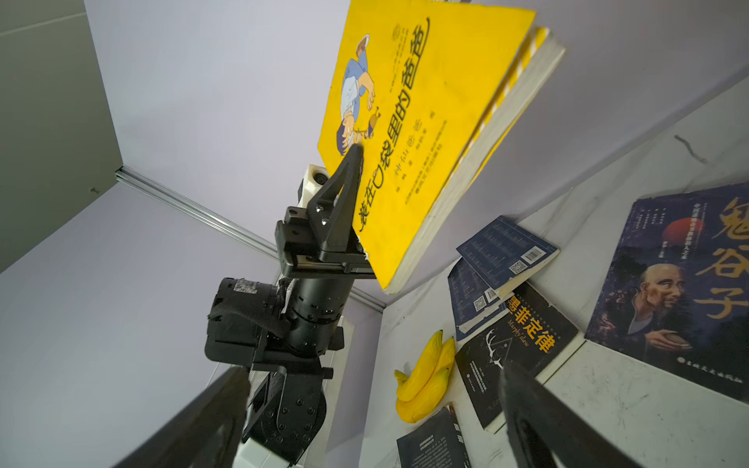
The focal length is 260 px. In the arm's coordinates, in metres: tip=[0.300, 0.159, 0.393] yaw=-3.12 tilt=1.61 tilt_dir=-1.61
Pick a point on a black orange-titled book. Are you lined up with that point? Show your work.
Black orange-titled book: pixel (523, 336)
Spot straight below the gripper: below the picture
Gap right in the picture ~ -0.077 m
Gap up in the picture ~ 0.270 m
Picture right, in the arm's axes = (cos(yaw), sin(yaw)) = (cos(-3.12), sin(-3.12)) = (-1.000, -0.022)
Picture up, in the arm's axes = (-sin(yaw), cos(yaw)) = (0.022, -1.000)
Move = gap right * picture right + gap up * picture up = -0.077 * (-1.000, -0.022) + 0.270 * (0.022, -1.000) = (0.083, -0.268) m
Goal = tip + move = (0.300, 0.159) + (0.083, -0.268) = (0.383, -0.109) m
Length of the move = sqrt(0.083**2 + (-0.268)**2) = 0.281 m
Lined up (within 0.02 m)? 0.281 >= 0.02, so no
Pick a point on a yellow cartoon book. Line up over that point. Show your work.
Yellow cartoon book: pixel (425, 121)
Spot straight below the gripper: below the picture
Gap right in the picture ~ 0.083 m
Gap up in the picture ~ 0.089 m
Picture right, in the arm's axes = (cos(yaw), sin(yaw)) = (cos(-3.12), sin(-3.12)) = (-1.000, -0.022)
Picture up, in the arm's axes = (-sin(yaw), cos(yaw)) = (0.022, -1.000)
Move = gap right * picture right + gap up * picture up = 0.083 * (-1.000, -0.022) + 0.089 * (0.022, -1.000) = (-0.081, -0.091) m
Goal = tip + move = (0.300, 0.159) + (-0.081, -0.091) = (0.219, 0.068) m
Length of the move = sqrt((-0.081)**2 + (-0.091)**2) = 0.122 m
Lined up before moving (within 0.02 m)? 0.122 >= 0.02, so no
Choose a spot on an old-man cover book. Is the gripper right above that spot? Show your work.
Old-man cover book: pixel (681, 291)
Spot straight below the gripper: below the picture
Gap right in the picture ~ 0.100 m
Gap up in the picture ~ 0.180 m
Picture right, in the arm's axes = (cos(yaw), sin(yaw)) = (cos(-3.12), sin(-3.12)) = (-1.000, -0.022)
Picture up, in the arm's axes = (-sin(yaw), cos(yaw)) = (0.022, -1.000)
Move = gap right * picture right + gap up * picture up = 0.100 * (-1.000, -0.022) + 0.180 * (0.022, -1.000) = (-0.096, -0.182) m
Goal = tip + move = (0.300, 0.159) + (-0.096, -0.182) = (0.204, -0.023) m
Length of the move = sqrt((-0.096)**2 + (-0.182)**2) = 0.206 m
Lined up (within 0.02 m)? 0.206 >= 0.02, so no
